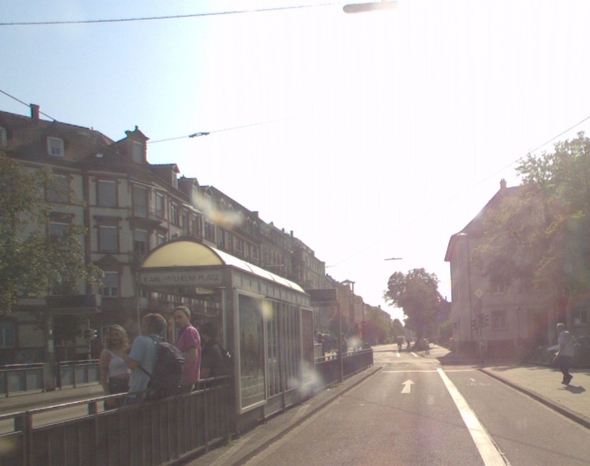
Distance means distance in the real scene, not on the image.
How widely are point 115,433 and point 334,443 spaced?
10.7 feet

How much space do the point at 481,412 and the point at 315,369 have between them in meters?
4.75

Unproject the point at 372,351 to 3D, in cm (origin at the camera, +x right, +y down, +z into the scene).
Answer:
(412, 622, 2639)

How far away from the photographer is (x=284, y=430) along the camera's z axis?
812 cm

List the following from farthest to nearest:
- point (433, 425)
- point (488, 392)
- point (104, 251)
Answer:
point (104, 251) > point (488, 392) > point (433, 425)

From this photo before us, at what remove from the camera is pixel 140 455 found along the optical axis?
519cm

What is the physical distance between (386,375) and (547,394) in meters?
11.2

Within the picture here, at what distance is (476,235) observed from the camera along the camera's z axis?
134 feet

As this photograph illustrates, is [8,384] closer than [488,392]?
No

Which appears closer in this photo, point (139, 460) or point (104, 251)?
point (139, 460)

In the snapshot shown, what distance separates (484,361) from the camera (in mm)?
30301

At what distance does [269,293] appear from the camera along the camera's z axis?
9684 mm

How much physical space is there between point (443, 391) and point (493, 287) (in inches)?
916

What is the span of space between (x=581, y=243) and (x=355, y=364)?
11.4m

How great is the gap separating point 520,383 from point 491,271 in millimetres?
21814

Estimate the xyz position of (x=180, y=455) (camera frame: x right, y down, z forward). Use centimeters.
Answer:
(-128, 250, 587)

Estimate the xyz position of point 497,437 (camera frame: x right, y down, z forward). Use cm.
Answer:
(297, 296, 661)

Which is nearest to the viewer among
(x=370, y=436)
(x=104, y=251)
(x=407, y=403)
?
(x=370, y=436)

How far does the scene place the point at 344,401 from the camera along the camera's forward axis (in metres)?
12.0

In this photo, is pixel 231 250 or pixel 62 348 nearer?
pixel 62 348

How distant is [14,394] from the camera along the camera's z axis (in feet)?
57.2

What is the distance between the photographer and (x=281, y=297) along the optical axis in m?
10.4

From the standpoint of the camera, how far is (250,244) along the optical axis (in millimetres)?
71741
